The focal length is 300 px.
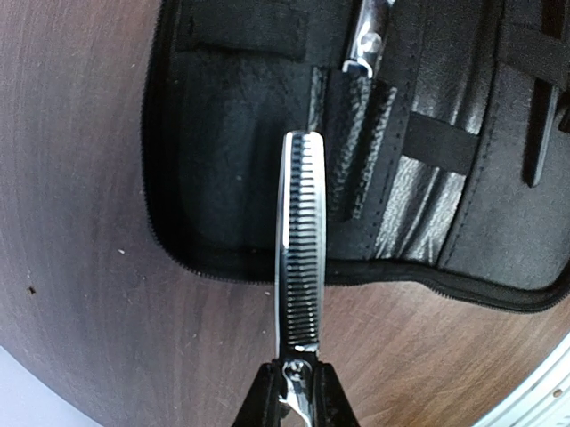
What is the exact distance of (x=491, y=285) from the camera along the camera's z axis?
12.6 cm

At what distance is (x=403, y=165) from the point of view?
0.109 meters

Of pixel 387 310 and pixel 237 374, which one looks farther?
pixel 237 374

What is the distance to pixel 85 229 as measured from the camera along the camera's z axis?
16.3 cm

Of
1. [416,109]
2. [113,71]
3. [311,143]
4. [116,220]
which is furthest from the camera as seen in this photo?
[116,220]

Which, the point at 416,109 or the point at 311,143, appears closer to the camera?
the point at 311,143

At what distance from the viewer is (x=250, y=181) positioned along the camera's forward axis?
122 millimetres

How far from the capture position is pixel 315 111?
0.107 meters

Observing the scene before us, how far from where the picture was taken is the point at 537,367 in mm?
146

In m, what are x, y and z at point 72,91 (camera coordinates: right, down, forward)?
(-0.125, -0.075, 0.128)

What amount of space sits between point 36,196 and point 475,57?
0.269m

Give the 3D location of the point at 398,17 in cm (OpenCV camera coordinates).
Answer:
(3.8, -7.4, 8.6)

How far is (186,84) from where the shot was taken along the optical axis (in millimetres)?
108

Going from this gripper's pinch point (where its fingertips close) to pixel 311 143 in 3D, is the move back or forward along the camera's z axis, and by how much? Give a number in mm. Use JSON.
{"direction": "back", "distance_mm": 18}

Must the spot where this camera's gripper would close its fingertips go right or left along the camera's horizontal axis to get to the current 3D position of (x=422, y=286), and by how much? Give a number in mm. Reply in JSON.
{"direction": "right", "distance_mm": 63}

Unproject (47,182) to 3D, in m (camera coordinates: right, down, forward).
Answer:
(-0.166, -0.027, 0.156)

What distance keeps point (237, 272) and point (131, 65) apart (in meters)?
0.114

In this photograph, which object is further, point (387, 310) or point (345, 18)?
point (387, 310)

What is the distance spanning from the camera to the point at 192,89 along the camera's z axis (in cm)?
10.9

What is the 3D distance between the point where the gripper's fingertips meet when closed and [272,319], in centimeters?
6.8

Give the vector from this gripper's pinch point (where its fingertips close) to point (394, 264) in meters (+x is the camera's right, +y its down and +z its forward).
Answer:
(0.043, -0.034, 0.032)

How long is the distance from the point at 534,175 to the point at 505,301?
0.066 meters

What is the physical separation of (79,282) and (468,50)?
0.887ft

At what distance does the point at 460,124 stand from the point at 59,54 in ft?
0.696

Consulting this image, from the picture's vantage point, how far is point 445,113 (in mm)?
98

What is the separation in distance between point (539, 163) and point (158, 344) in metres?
0.254

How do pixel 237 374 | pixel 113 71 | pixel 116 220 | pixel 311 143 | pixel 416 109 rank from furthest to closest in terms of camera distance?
pixel 237 374 → pixel 116 220 → pixel 113 71 → pixel 416 109 → pixel 311 143
